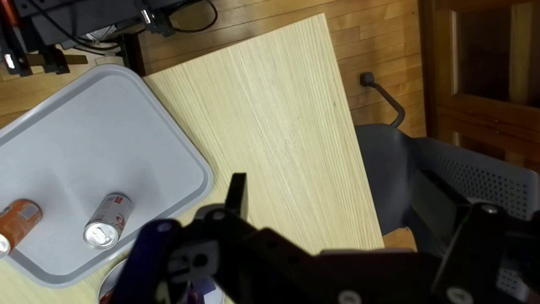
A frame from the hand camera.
The breadth of the silver can is about 0.055 m.
Relative to the camera, the silver can sits at a depth of 0.527 m.
Lengthwise, the silver can comes in at around 0.105 m.
